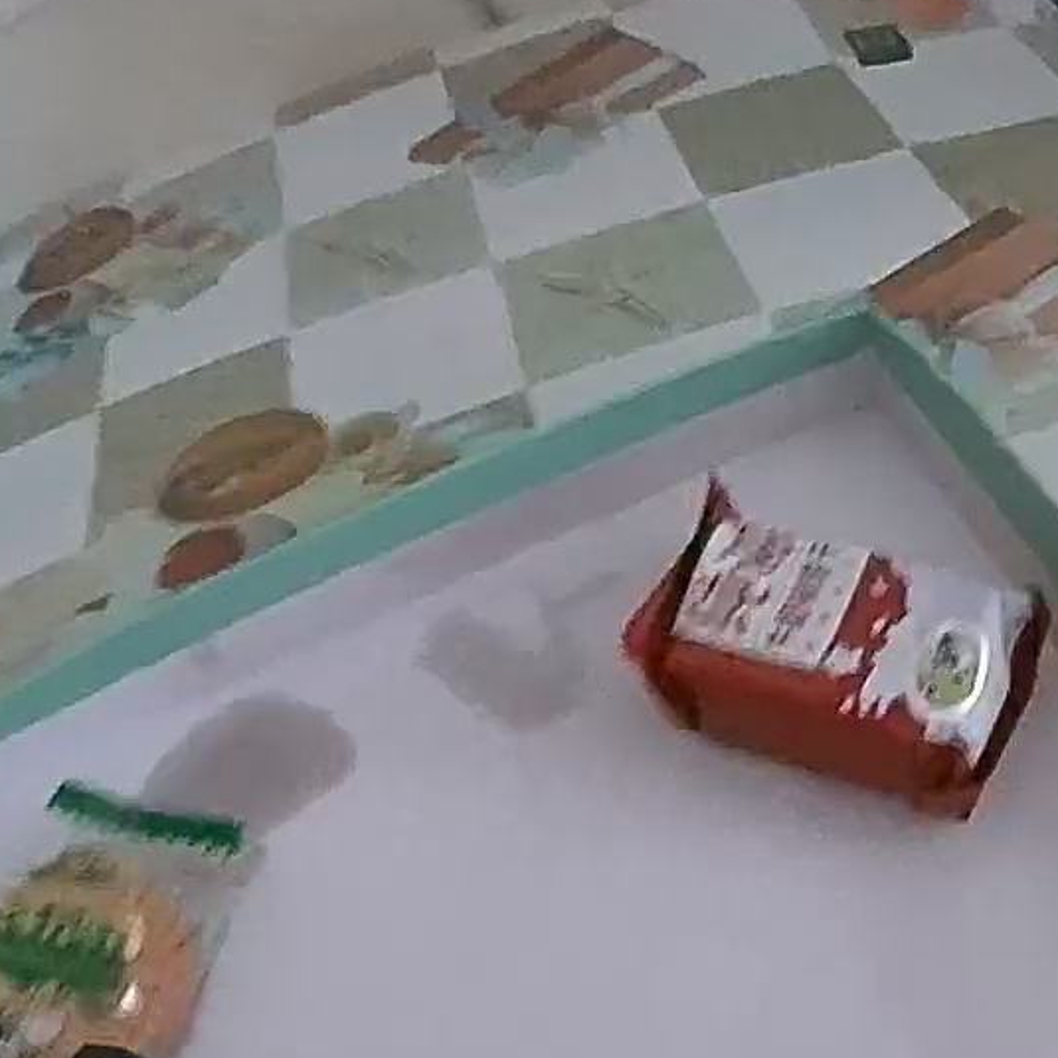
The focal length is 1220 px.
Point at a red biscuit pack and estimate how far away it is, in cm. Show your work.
Position in the image: (835, 639)
Endpoints: (654, 594), (1019, 717)
Size in pixels = sqrt((1019 - 654)^2 + (717 - 594)^2) = 385 px
Real size ≈ 7.3 cm
Distance = focal length * real size / size in pixels = 1220 * 7.3 / 385 = 23.1 cm
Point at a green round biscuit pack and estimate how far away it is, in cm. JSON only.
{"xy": [82, 946], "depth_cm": 21.9}
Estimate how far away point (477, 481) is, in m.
0.262
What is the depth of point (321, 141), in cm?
40.1
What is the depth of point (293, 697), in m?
0.269
